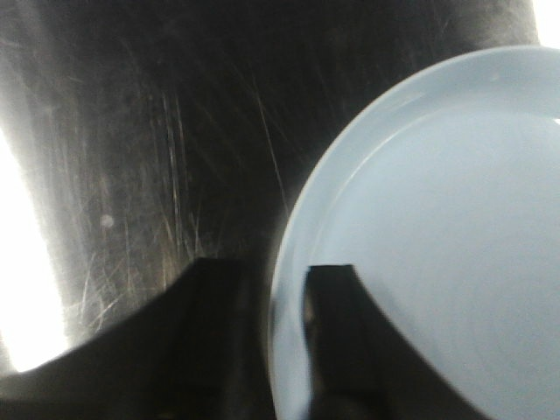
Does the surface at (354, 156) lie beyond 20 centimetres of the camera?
no
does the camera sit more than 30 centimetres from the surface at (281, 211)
no
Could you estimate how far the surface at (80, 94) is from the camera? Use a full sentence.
The surface at (80, 94) is at a depth of 15.4 centimetres.
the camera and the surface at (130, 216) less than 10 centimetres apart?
no
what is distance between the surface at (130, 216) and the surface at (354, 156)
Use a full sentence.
The distance of the surface at (130, 216) from the surface at (354, 156) is about 8.2 centimetres.
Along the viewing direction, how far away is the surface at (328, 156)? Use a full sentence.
The surface at (328, 156) has a depth from the camera of 14.9 centimetres.
